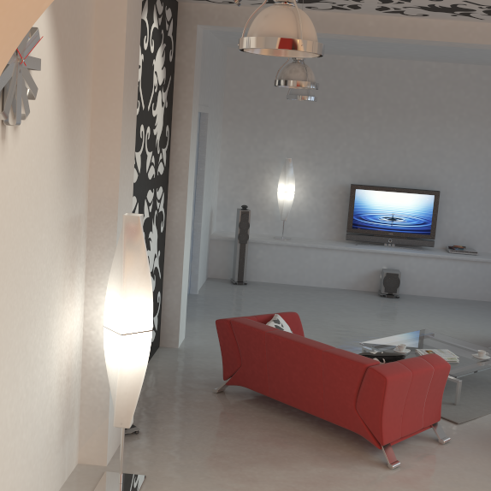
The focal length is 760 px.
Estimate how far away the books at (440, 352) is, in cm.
732.1
